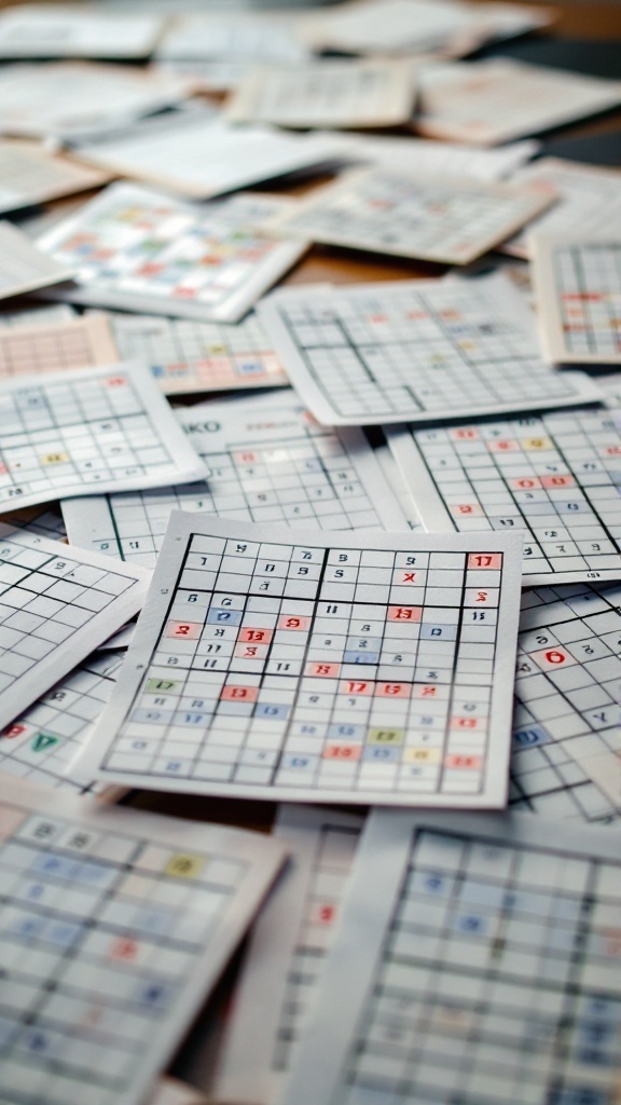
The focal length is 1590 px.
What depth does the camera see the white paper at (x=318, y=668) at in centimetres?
52.7 centimeters.
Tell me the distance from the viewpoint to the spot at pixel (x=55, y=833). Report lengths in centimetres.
48.1 centimeters.
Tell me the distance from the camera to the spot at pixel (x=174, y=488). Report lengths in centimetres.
62.1 centimeters.
